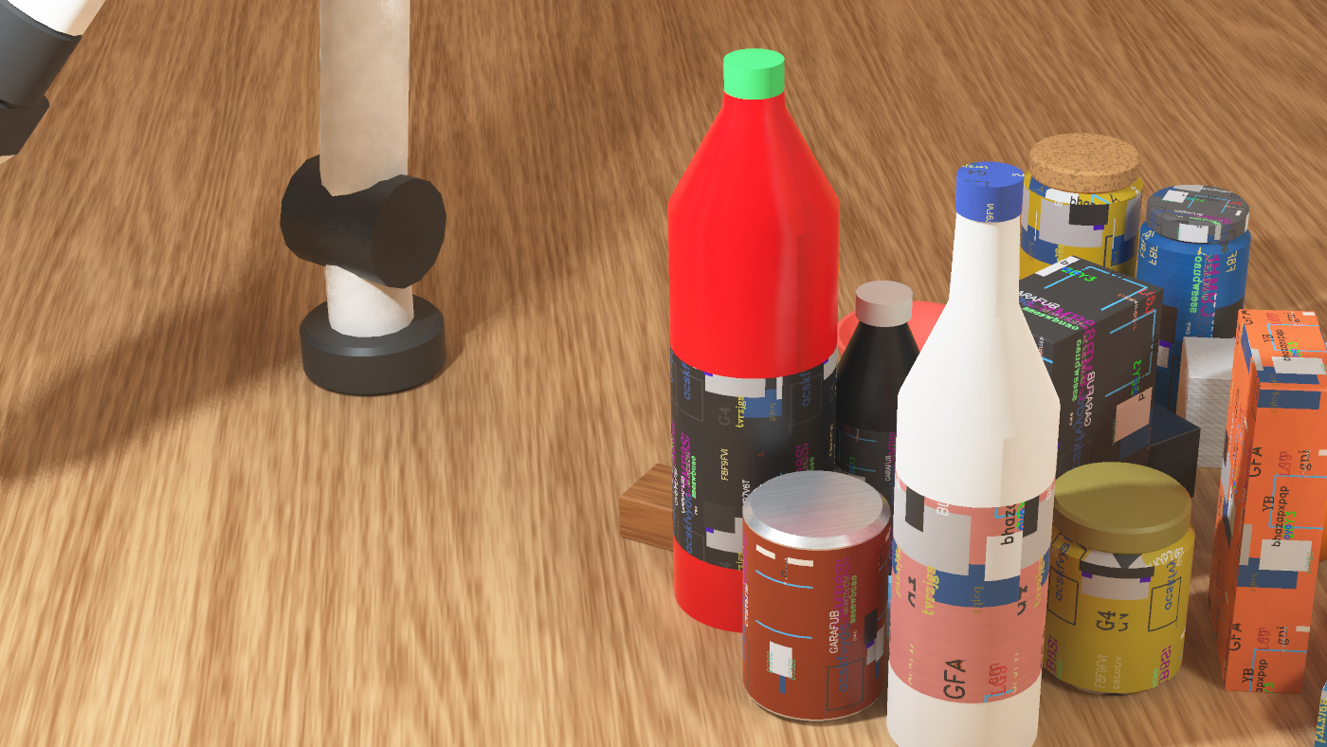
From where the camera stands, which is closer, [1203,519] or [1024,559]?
[1024,559]

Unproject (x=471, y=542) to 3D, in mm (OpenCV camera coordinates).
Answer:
(-111, 98, 1354)

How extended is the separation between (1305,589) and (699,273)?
0.344 m

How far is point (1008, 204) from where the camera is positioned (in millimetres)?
1044

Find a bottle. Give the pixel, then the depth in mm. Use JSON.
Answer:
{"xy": [747, 327], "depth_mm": 1182}

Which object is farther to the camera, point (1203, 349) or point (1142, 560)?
point (1203, 349)

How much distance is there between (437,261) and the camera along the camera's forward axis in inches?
67.07

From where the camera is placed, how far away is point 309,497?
140.4cm

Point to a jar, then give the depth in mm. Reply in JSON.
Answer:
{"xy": [1117, 578], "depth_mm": 1171}

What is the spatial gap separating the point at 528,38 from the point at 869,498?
1.053 metres

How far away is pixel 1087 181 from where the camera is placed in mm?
1445

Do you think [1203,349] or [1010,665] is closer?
[1010,665]

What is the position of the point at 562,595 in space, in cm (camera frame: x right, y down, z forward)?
(-5.6, 12.3, 130.3)

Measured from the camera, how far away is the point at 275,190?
1827 millimetres

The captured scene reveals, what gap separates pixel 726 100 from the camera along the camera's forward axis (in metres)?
1.166

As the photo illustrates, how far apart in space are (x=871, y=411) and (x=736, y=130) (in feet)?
0.590

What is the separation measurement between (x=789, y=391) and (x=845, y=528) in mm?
88

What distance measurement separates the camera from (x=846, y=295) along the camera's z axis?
5.386 ft

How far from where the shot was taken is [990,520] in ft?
3.577
